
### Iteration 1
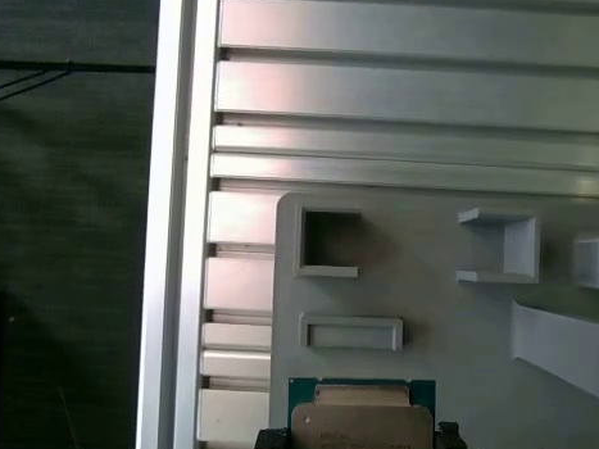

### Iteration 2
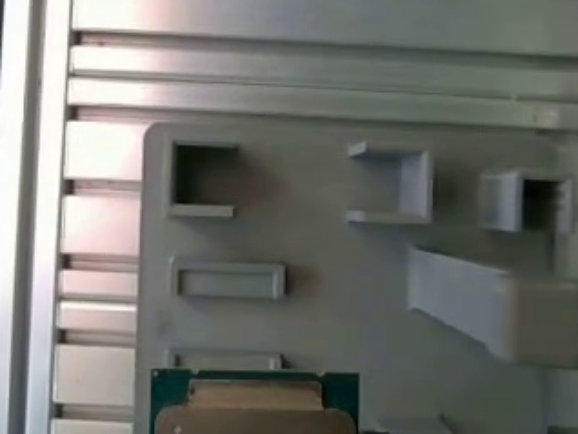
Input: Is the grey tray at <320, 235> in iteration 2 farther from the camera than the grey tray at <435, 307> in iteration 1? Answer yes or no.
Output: yes
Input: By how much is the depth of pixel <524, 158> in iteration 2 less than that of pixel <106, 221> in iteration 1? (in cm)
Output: 79.5 cm
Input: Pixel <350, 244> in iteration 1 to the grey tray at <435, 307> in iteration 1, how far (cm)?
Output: about 6.2 cm
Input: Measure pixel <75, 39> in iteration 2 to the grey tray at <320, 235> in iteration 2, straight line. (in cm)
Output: about 16.8 cm
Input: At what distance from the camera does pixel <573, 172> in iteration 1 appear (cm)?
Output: about 30.0 cm
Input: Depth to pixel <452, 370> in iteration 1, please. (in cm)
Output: about 29.0 cm
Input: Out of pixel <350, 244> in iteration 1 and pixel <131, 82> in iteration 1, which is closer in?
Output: pixel <350, 244> in iteration 1
